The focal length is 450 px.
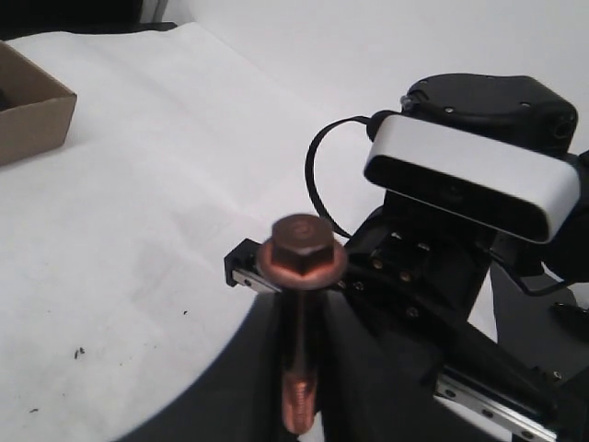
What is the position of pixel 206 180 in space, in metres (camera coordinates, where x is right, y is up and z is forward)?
(-0.088, 0.020, 0.451)

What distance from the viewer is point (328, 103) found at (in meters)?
0.74

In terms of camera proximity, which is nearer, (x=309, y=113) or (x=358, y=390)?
(x=358, y=390)

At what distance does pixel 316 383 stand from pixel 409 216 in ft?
0.41

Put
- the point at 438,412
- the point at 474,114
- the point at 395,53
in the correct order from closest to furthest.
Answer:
the point at 438,412 → the point at 474,114 → the point at 395,53

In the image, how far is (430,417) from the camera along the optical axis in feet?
0.21

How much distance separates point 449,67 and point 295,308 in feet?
2.07

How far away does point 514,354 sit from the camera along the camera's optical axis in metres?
0.48

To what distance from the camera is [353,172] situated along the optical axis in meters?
0.64

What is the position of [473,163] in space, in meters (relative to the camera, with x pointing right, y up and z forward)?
(0.063, 0.013, 0.162)

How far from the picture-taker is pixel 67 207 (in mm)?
338

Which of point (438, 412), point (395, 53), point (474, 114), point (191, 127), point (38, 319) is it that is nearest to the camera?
point (438, 412)

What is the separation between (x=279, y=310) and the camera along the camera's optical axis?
10.2 cm

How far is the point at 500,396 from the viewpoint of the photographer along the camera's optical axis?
0.18m

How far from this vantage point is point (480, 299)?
21.28 inches

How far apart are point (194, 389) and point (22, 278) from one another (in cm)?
25.3

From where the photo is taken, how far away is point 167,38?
2.242 ft

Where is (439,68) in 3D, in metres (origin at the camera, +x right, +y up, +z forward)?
(0.207, 0.190, 0.655)

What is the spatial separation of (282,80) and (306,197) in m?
0.31

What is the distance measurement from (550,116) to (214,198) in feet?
0.99

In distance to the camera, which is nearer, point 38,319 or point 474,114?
point 474,114

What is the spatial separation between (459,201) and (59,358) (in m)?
0.23

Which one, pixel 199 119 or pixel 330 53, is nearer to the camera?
pixel 199 119
